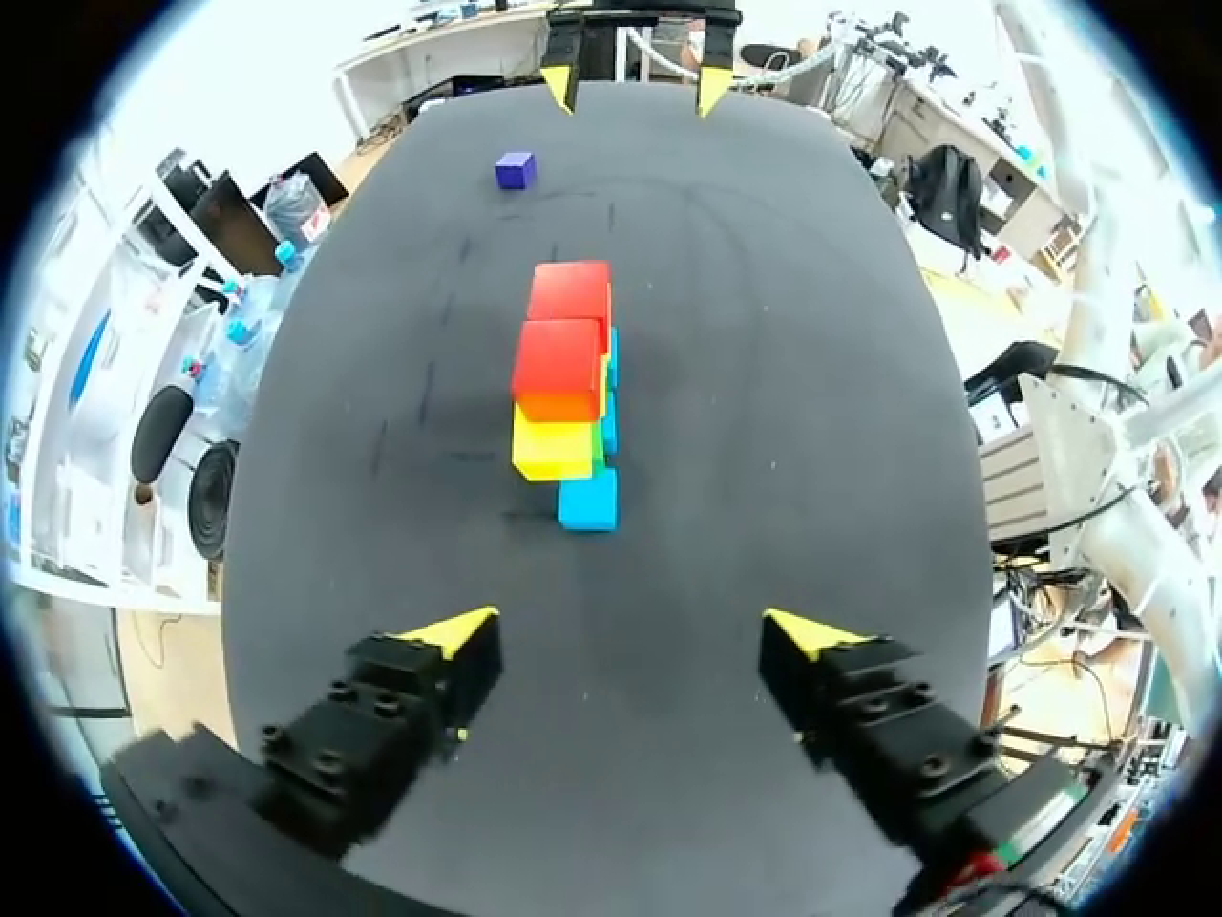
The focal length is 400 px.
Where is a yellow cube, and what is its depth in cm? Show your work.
Position in the image: (548, 449)
Opposite edges: (512, 442), (592, 446)
Size in the image = √((592 − 512)² + (446 − 442)²) = 80 px
Real size ≈ 3.3 cm
Depth = focal length × real size / size in the image = 400 × 3.3 / 80 = 16.5 cm
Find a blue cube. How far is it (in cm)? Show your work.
Position in the image: (587, 501)
Opposite edges: (558, 499), (615, 499)
Size in the image = 615 − 558 = 57 px
Real size ≈ 3.1 cm
Depth = focal length × real size / size in the image = 400 × 3.1 / 57 = 21.8 cm
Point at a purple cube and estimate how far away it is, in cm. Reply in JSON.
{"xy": [516, 167], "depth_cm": 29.8}
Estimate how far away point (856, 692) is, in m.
0.061
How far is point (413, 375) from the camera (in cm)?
26.5
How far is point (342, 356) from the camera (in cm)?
27.0
